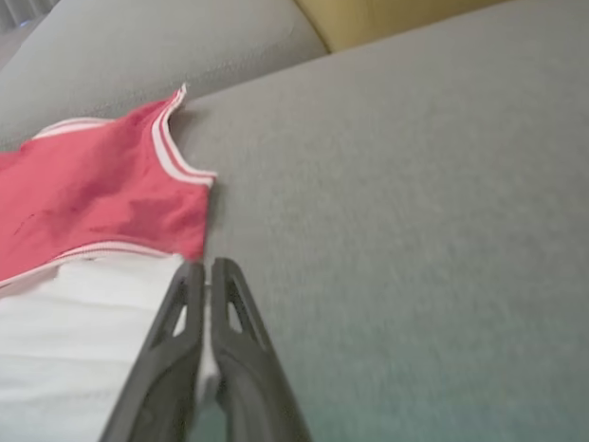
- From this vantage point, how far off is the cushion at column 496, row 238, in cm? Reply in plain English.
- Close to 19.7 centimeters.
